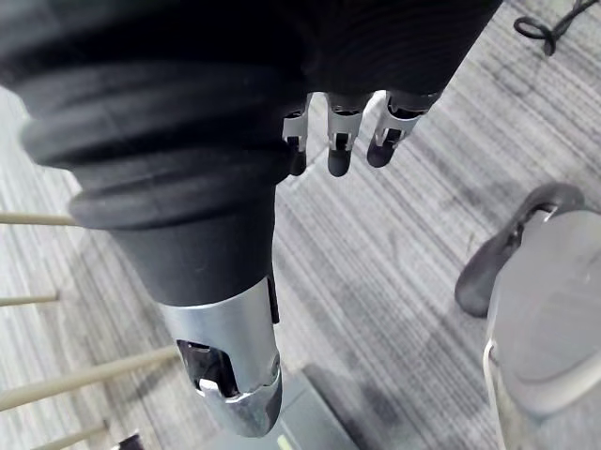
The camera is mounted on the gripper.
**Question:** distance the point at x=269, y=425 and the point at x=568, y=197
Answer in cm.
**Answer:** 44.3

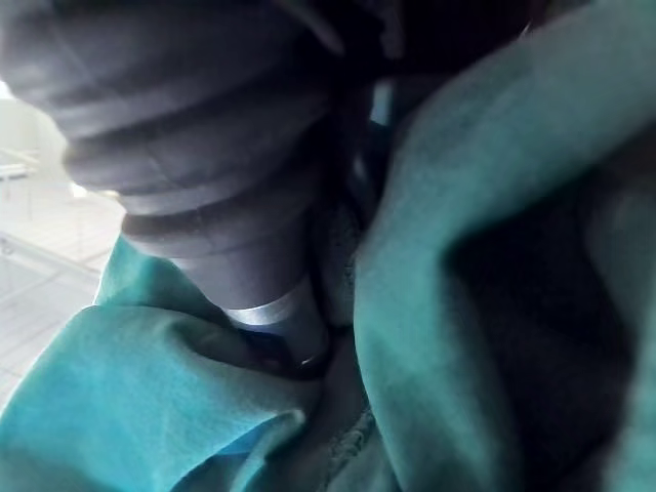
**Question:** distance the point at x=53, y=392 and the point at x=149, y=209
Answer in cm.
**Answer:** 7.1

